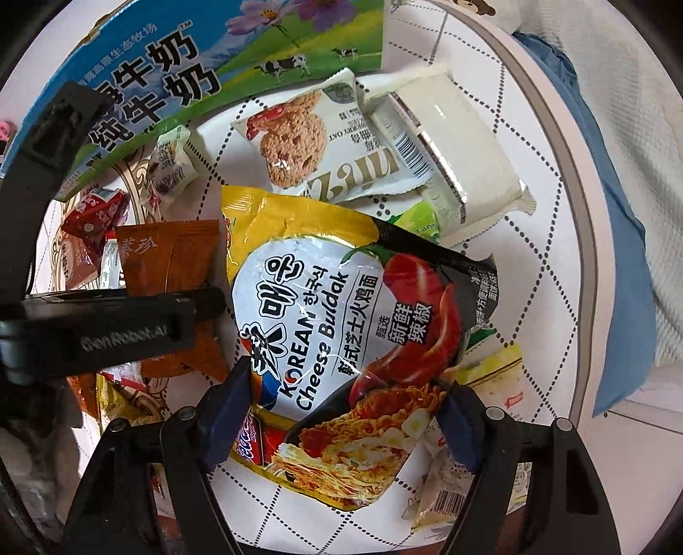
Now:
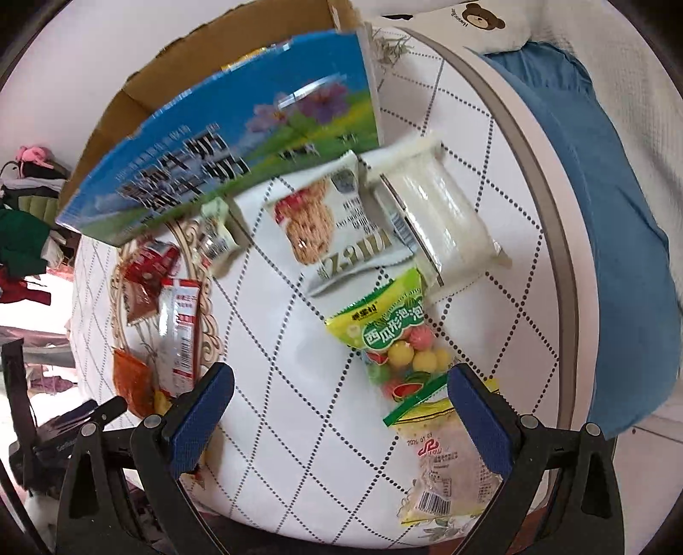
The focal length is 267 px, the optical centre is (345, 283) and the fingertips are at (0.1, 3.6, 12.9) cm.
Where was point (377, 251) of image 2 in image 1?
[380, 174]
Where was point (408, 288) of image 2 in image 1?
[420, 223]
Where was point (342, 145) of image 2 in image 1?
[338, 61]
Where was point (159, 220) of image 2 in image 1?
[107, 162]
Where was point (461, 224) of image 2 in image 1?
[485, 152]
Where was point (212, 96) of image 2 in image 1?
out of view
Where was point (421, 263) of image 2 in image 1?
[433, 196]
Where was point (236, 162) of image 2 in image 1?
[205, 75]
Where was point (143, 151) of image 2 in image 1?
[96, 63]
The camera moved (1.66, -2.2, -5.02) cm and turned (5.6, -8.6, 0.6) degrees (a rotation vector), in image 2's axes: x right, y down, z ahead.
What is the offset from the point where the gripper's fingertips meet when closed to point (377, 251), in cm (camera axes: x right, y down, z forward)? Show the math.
Match in image 1: (380, 174)
Lens distortion: too large to triangulate
Estimated depth ≈ 18.9 cm
Right of the camera = (x - centre x) × depth / focal length = (377 - 345) × 18.9 / 267 = 2.3 cm
Down from the camera = (y - centre y) × depth / focal length = (251 - 283) × 18.9 / 267 = -2.3 cm
Offset = (right, down, depth) - fingertips = (2.3, -2.3, 18.9) - (0.1, 3.6, 12.9) = (2.2, -5.9, 6.0) cm
Would the fingertips close on that exact spot? no
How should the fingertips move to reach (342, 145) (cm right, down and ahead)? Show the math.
Match in image 1: (338, 61)
Lens distortion: too large to triangulate
Estimated depth ≈ 19.3 cm
Right of the camera ≈ -0.3 cm
Down from the camera ≈ -11.0 cm
Offset = (right, down, depth) - fingertips = (-0.3, -11.0, 19.3) - (0.1, 3.6, 12.9) = (-0.4, -14.6, 6.4) cm
Would the fingertips close on that exact spot? no
